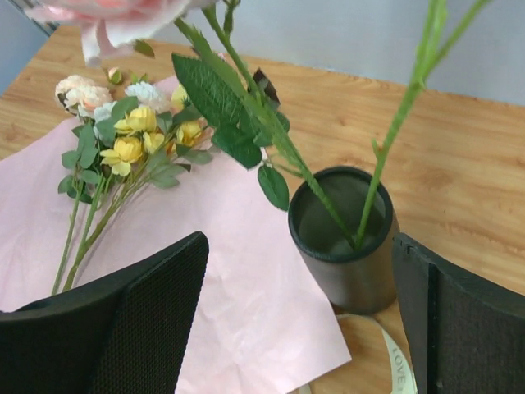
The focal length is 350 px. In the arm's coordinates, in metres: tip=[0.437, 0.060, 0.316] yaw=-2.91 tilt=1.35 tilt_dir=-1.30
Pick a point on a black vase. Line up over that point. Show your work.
Black vase: pixel (351, 272)
Going straight down, the gripper lands at: (349, 328)
Offset right in the picture ≈ 0.016 m
Offset up in the picture ≈ 0.014 m
Picture right, in the arm's axes = (cos(yaw), sin(yaw)) = (cos(-2.91), sin(-2.91)) = (-0.973, -0.230)
Picture up, in the arm's axes = (-sin(yaw), cos(yaw)) = (0.230, -0.973)
Move = offset right × picture right + offset up × picture up = 0.016 × (-0.973, -0.230) + 0.014 × (0.230, -0.973) = (-0.012, -0.017) m
Target = tip + move = (0.437, 0.060) + (-0.012, -0.017) = (0.425, 0.043) m
Length of the move = √((-0.012)² + (-0.017)²) = 0.021 m
Lined up to begin with (within 0.02 m)? 0.021 ≥ 0.02, so no
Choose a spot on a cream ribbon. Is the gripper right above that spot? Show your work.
Cream ribbon: pixel (402, 373)
Going straight down, the gripper lands at: (349, 328)
Offset right in the picture ≈ 0.055 m
Offset up in the picture ≈ -0.047 m
Picture right, in the arm's axes = (cos(yaw), sin(yaw)) = (cos(-2.91), sin(-2.91)) = (-0.973, -0.230)
Picture up, in the arm's axes = (-sin(yaw), cos(yaw)) = (0.230, -0.973)
Move = offset right × picture right + offset up × picture up = 0.055 × (-0.973, -0.230) + (-0.047) × (0.230, -0.973) = (-0.064, 0.033) m
Target = tip + move = (0.437, 0.060) + (-0.064, 0.033) = (0.373, 0.093) m
Length of the move = √((-0.064)² + 0.033²) = 0.072 m
Lined up (within 0.02 m)? 0.072 ≥ 0.02, so no
